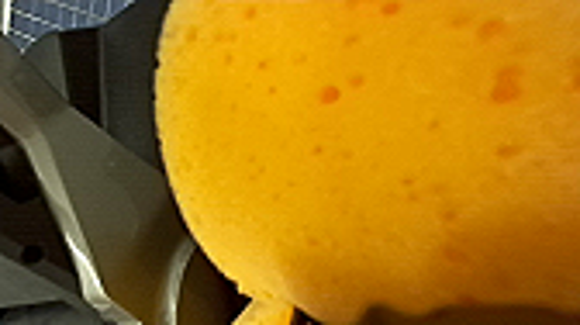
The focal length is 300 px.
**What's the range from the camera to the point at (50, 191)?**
14.3 centimeters

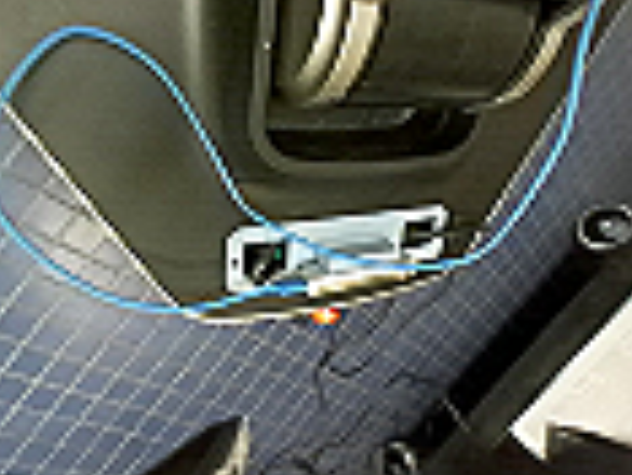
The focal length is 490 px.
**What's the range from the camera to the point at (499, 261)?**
113.4 centimeters

